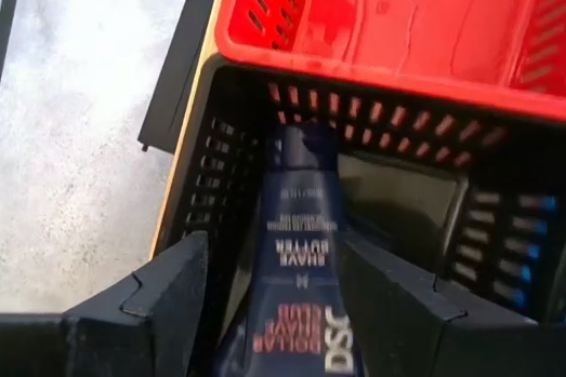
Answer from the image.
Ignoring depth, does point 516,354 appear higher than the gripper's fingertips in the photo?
no

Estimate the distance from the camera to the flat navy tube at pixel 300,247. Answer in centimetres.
11.8

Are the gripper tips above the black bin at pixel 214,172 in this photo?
no

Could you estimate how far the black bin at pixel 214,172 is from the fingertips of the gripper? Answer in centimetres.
3.6

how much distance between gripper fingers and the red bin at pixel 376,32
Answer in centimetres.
10.4

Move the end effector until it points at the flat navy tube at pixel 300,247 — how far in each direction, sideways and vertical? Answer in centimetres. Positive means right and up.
(1.1, -0.4)

